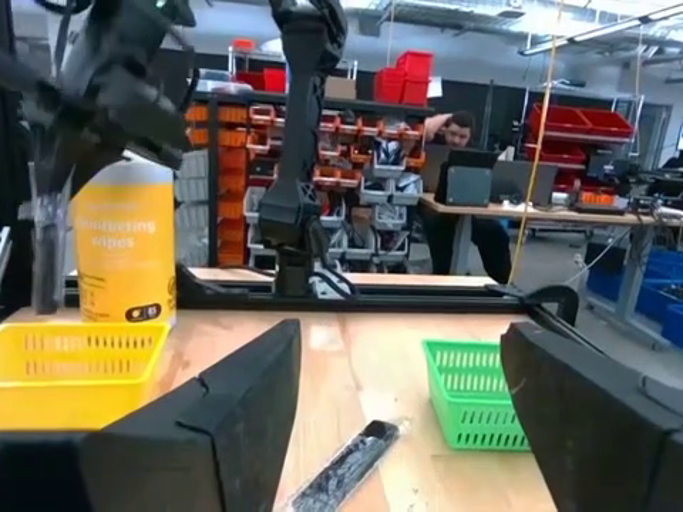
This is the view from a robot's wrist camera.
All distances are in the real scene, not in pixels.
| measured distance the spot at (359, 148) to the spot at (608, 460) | 2.2 m. |
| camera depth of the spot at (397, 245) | 2.4 m. |
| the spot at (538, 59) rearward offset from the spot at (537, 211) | 2.3 m. |
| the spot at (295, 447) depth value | 0.4 m. |
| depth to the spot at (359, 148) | 2.2 m. |
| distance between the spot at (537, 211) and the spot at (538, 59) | 3.1 m. |
